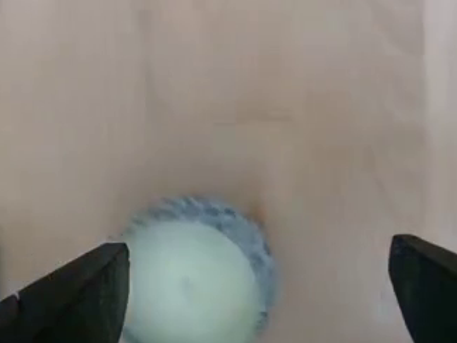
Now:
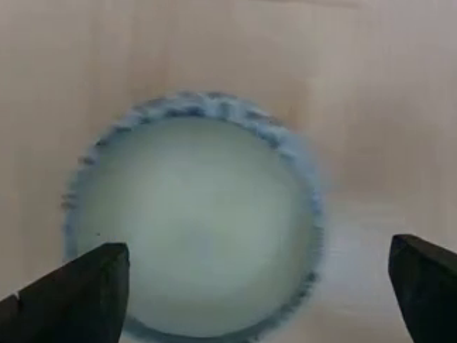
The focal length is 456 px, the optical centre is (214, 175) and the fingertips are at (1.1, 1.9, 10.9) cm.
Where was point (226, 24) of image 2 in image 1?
[200, 145]
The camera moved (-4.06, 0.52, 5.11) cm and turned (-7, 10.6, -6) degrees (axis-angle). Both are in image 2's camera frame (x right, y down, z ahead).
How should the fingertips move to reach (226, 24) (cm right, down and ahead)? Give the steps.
In image 1: (200, 145)
Lens distortion: small
Corrected for the turn = (200, 145) rotated by (7, -10.6, 6) degrees = (120, 81)
Disparity in x = 120 - 226 = -106 px
Pixels from centre = 120 - 214 = -94 px
Depth = (focal length × move right - pixels from centre × move ahead) / disparity = (456 × (-4.06) - (-94) × 5.11) / (-106) = (-1851.36 - (-480.34)) / (-106) = -1371.02 / (-106) = 12.9 cm
Right of the camera = (x - centre x) × depth / focal length = (226 - 214) × 12.9 / 456 = 0.3 cm
Down from the camera = (y - centre y) × depth / focal length = (24 - 175) × 12.9 / 456 = -4.3 cm
Offset = (right, down, depth) - fingertips = (0.3, -4.3, 12.9) - (1.1, 1.9, 10.9) = (-0.8, -6.2, 2.0) cm
Would closing now pinch that exact spot? no
